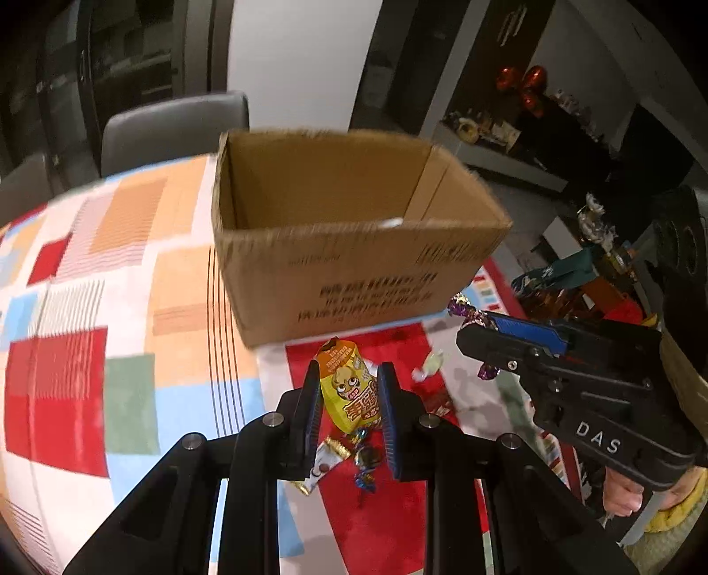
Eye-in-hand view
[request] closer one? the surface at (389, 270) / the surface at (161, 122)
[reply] The surface at (389, 270).
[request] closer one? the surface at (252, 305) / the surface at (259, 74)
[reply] The surface at (252, 305).
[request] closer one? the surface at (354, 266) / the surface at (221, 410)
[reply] The surface at (354, 266).
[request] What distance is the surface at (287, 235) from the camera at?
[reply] ~14.2 cm.
